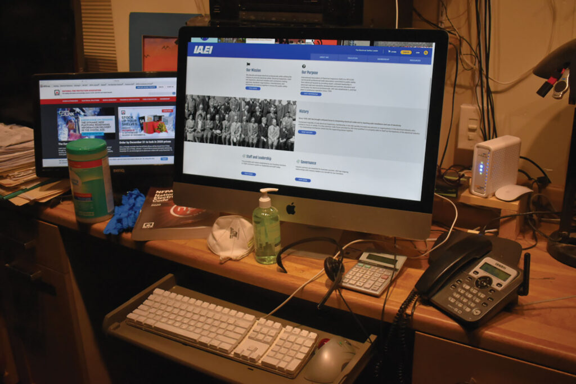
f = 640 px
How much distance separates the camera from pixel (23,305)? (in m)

2.02 metres

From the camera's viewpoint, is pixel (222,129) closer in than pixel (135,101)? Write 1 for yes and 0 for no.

1

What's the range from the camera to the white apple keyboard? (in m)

1.45 metres

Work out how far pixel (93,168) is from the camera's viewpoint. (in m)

1.64 metres

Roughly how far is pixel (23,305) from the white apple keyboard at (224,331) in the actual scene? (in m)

0.91 metres

